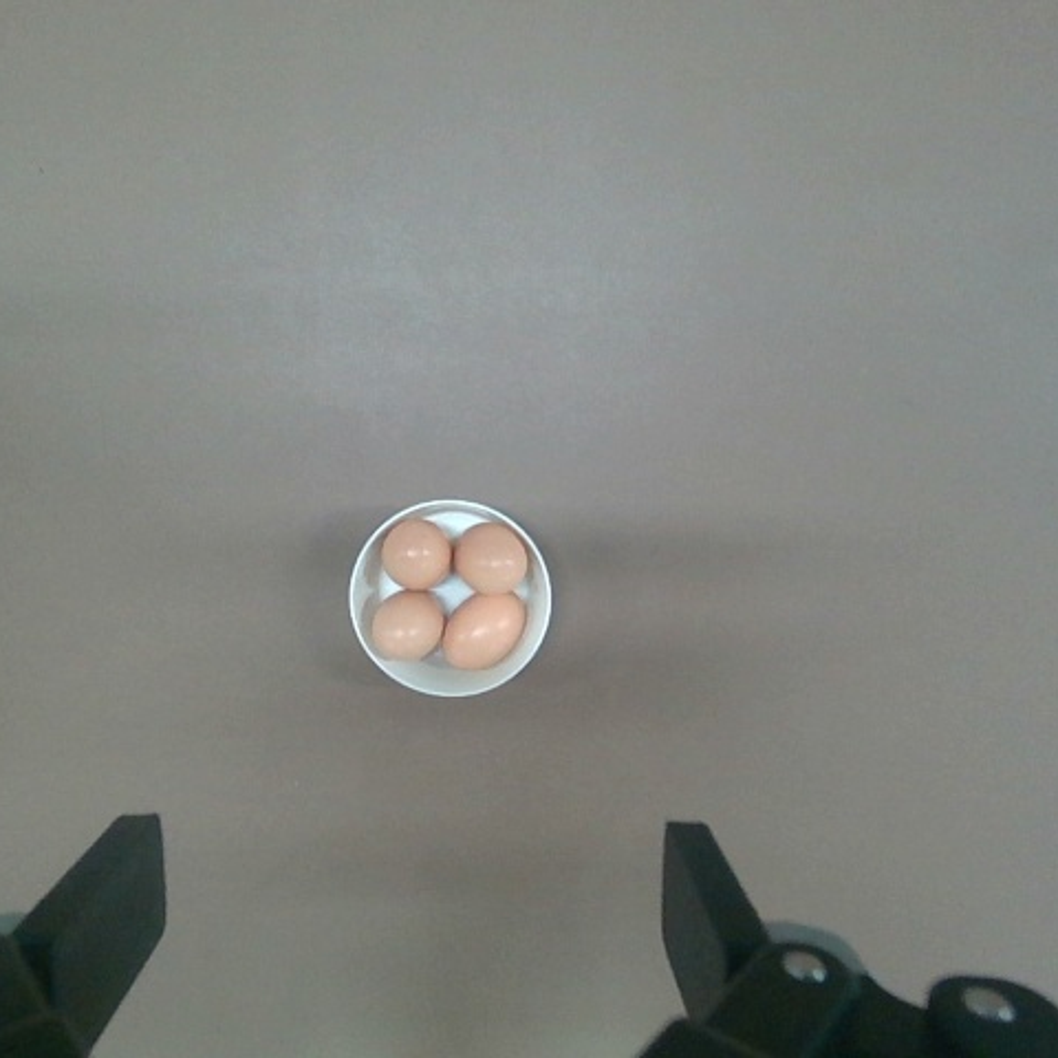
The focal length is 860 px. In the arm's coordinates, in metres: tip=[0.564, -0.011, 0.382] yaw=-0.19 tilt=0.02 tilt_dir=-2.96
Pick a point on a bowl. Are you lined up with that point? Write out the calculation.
Bowl: at (435, 677)
Where the gripper would land: (466, 562)
Gap right in the image ≈ -0.021 m
Gap up in the image ≈ -0.072 m
Image right, in the arm's axes = (cos(yaw), sin(yaw)) = (cos(-0.19), sin(-0.19)) = (0.982, -0.189)
Image up, in the arm's axes = (-sin(yaw), cos(yaw)) = (0.189, 0.982)
Move = gap right * image right + gap up * image up = -0.021 * (0.982, -0.189) + (-0.072) * (0.189, 0.982) = (-0.034, -0.067) m
New position = tip + move = (0.564, -0.011) + (-0.034, -0.067) = (0.530, -0.078) m
Length of the move = sqrt((-0.034)^2 + (-0.067)^2) = 0.075 m
Lined up (within 0.02 m)? 0.075 >= 0.02, so no
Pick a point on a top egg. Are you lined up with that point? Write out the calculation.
Top egg: at (488, 560)
Where the gripper would land: (466, 562)
Gap right in the image ≈ 0.013 m
Gap up in the image ≈ 0.001 m
Image right, in the arm's axes = (cos(yaw), sin(yaw)) = (cos(-0.19), sin(-0.19)) = (0.982, -0.189)
Image up, in the arm's axes = (-sin(yaw), cos(yaw)) = (0.189, 0.982)
Move = gap right * image right + gap up * image up = 0.013 * (0.982, -0.189) + 0.001 * (0.189, 0.982) = (0.013, -0.001) m
New position = tip + move = (0.564, -0.011) + (0.013, -0.001) = (0.577, -0.012) m
Length of the move = sqrt(0.013^2 + (-0.001)^2) = 0.013 m
Lined up (within 0.02 m)? 0.013 < 0.02, so yes
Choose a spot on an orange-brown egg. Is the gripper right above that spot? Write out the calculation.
Orange-brown egg: at (406, 633)
Where the gripper would land: (466, 562)
Gap right in the image ≈ -0.035 m
Gap up in the image ≈ -0.040 m
Image right, in the arm's axes = (cos(yaw), sin(yaw)) = (cos(-0.19), sin(-0.19)) = (0.982, -0.189)
Image up, in the arm's axes = (-sin(yaw), cos(yaw)) = (0.189, 0.982)
Move = gap right * image right + gap up * image up = -0.035 * (0.982, -0.189) + (-0.040) * (0.189, 0.982) = (-0.042, -0.033) m
New position = tip + move = (0.564, -0.011) + (-0.042, -0.033) = (0.522, -0.044) m
Length of the move = sqrt((-0.042)^2 + (-0.033)^2) = 0.053 m
Lined up (within 0.02 m)? 0.053 >= 0.02, so no
